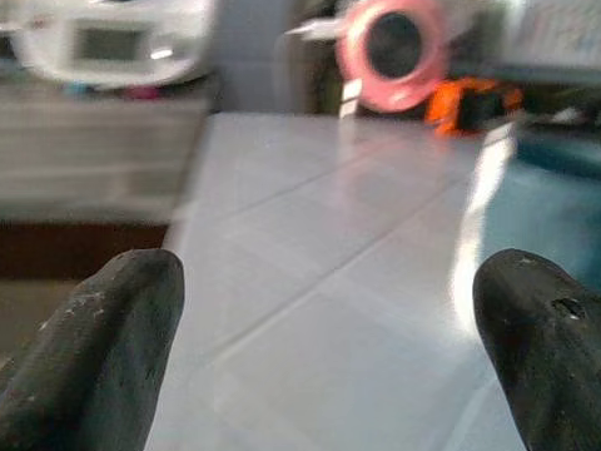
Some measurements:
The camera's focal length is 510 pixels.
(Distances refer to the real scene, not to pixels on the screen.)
the spot at (164, 58) / the spot at (427, 347) distance:
0.637 m
camera-to-spot at (164, 58) distance:
0.746 m
nearer item, the spot at (590, 198) vs the spot at (420, 317):
the spot at (590, 198)
